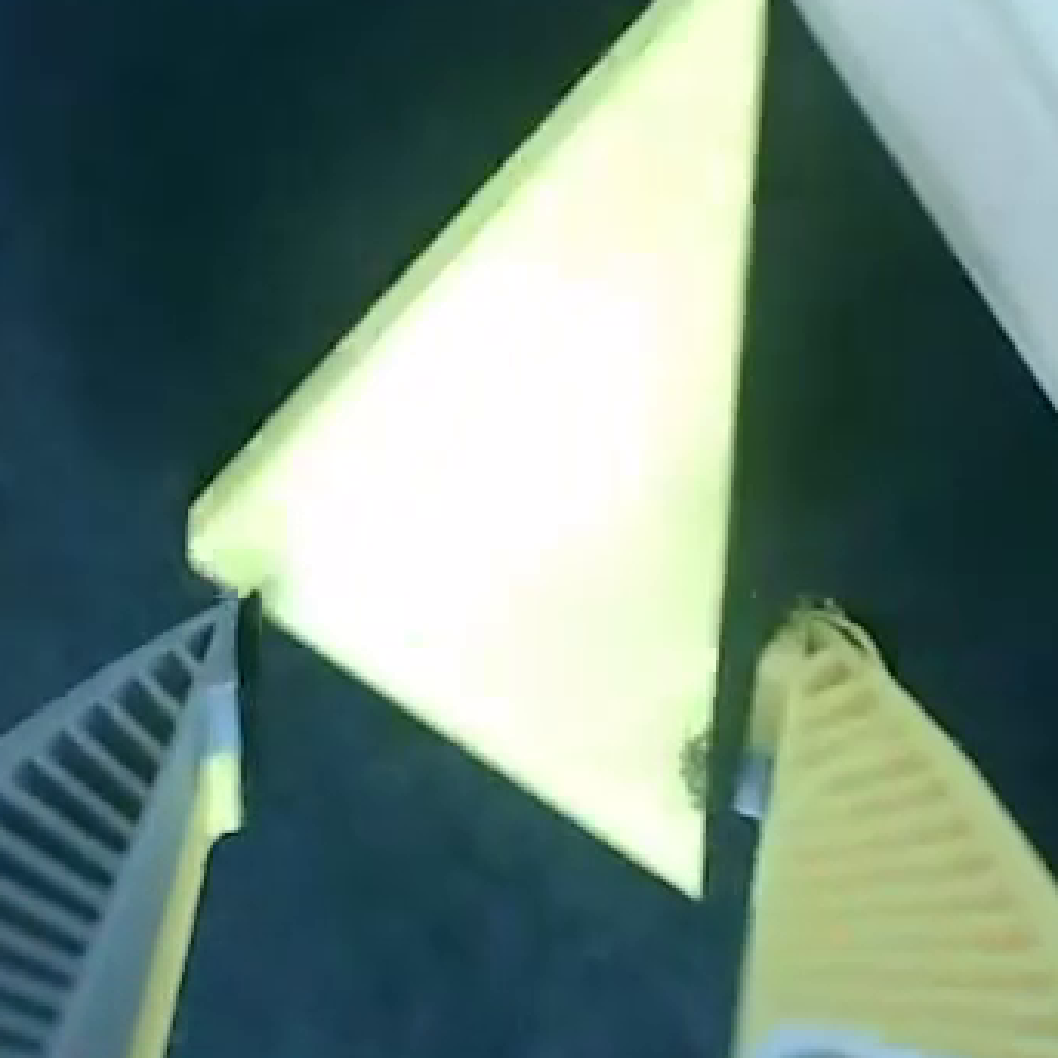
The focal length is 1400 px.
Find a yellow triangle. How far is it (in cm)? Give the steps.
Location: (479, 510)
Edges: (307, 380), (732, 411)
Size in pixels = √((732 - 307)² + (411 - 380)²) = 426 px
Physical size ≈ 3.7 cm
Distance from the camera = focal length × physical size / size in pixels = 1400 × 3.7 / 426 = 12.2 cm
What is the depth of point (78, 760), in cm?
10.2
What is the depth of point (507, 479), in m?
0.125
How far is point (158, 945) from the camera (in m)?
0.098
